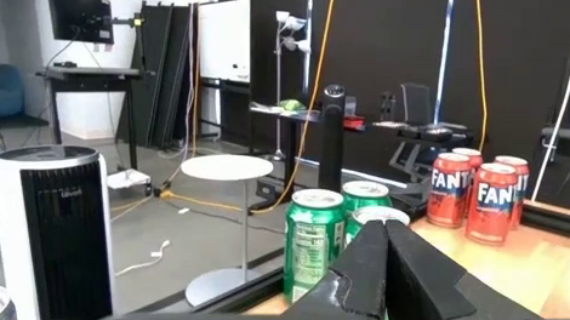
Question: Tell me the gap between the fingertips and the green can located at (365, 193). Answer in inches.
Answer: My estimate: 12.7 in.

